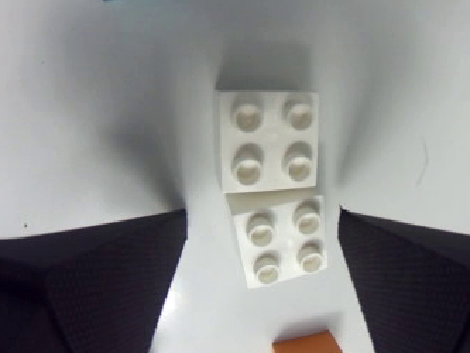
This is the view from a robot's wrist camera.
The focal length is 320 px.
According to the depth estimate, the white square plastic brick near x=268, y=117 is 10 cm from the camera.
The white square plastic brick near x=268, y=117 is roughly 3 cm across.
